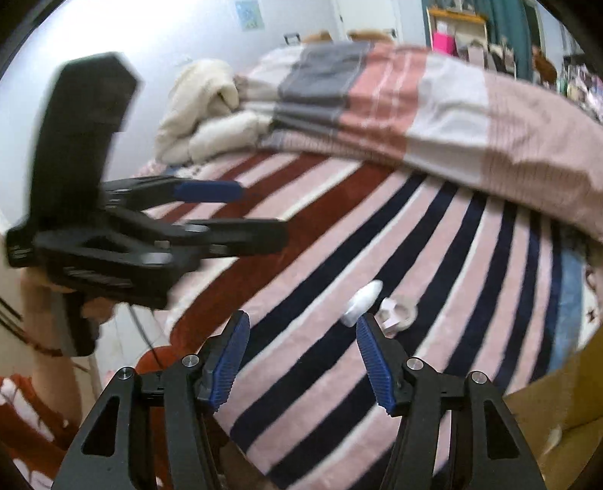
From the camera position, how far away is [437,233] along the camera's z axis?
1.046 feet

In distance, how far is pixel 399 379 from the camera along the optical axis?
6.7 cm

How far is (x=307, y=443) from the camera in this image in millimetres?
168

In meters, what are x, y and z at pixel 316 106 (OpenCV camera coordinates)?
(0.035, -0.329, 0.486)

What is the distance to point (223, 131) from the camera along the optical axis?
22.11 inches

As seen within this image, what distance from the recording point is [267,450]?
16.6 cm

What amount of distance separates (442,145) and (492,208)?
0.155m

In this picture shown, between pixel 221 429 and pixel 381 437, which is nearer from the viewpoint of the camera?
pixel 381 437

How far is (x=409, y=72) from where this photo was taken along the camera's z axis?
1.289ft

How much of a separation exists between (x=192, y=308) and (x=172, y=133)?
585mm

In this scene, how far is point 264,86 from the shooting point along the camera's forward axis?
0.542 metres

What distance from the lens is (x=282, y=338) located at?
0.829ft

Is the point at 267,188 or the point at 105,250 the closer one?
the point at 105,250

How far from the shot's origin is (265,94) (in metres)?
0.551

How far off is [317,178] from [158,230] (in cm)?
39.6

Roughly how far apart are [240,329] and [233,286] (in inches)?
8.71

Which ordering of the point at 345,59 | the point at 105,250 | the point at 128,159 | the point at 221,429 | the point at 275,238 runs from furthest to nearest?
1. the point at 128,159
2. the point at 345,59
3. the point at 221,429
4. the point at 275,238
5. the point at 105,250

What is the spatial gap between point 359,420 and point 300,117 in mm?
590

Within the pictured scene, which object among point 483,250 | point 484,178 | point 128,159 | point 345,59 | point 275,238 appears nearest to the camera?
point 275,238

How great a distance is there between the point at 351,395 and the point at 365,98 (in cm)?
52.1

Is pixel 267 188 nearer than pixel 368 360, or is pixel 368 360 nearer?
pixel 368 360

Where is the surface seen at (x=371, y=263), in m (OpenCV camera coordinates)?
(0.093, 0.024, 0.302)

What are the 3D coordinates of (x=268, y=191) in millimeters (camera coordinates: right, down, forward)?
(-65, -106, 455)
